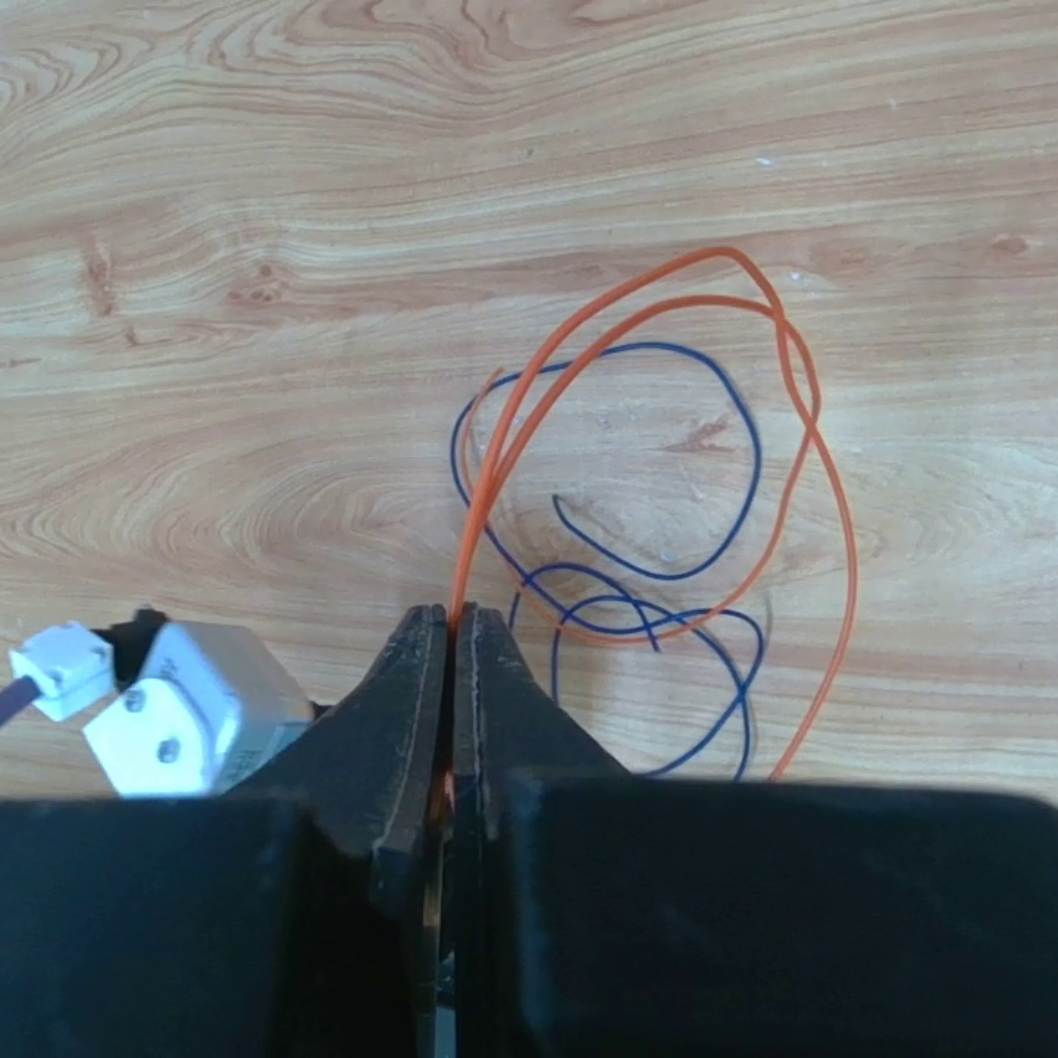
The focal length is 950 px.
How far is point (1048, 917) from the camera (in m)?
0.031
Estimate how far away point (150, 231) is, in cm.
42.3
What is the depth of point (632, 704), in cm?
36.2
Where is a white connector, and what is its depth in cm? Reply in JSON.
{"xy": [65, 656], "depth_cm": 23.8}
